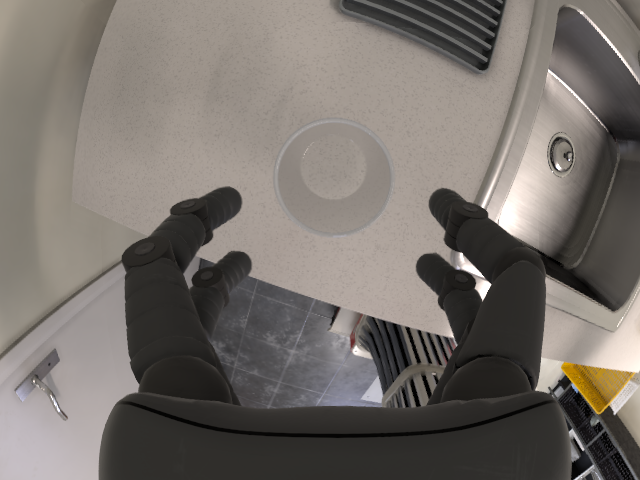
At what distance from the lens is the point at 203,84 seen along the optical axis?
234 mm

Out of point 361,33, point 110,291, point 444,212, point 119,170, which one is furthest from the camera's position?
point 110,291

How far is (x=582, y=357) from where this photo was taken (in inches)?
13.62

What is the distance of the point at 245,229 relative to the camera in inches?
11.19

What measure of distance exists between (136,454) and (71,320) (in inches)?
27.18

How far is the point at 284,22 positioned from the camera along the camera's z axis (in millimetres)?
211

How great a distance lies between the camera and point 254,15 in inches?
8.18

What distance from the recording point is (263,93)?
23.7cm

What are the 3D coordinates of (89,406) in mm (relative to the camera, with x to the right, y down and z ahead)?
(-673, 486, 508)

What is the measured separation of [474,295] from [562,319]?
393 mm

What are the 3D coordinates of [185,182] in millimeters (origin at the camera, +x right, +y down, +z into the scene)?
(-144, -61, 269)

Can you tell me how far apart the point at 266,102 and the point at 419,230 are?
0.20m

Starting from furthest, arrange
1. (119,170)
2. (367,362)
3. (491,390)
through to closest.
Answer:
(367,362) > (119,170) > (491,390)

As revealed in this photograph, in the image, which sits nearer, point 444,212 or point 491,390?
point 491,390

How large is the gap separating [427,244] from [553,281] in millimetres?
217

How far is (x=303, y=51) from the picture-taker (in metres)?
0.22

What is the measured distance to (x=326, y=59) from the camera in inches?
8.80

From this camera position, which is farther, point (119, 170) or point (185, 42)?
point (119, 170)

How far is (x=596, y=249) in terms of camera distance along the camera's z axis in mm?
413

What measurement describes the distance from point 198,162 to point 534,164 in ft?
1.79

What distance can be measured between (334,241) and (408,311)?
12.5 cm

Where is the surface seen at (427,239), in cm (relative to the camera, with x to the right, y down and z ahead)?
(11.4, -0.1, 27.9)

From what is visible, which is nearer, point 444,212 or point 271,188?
point 444,212
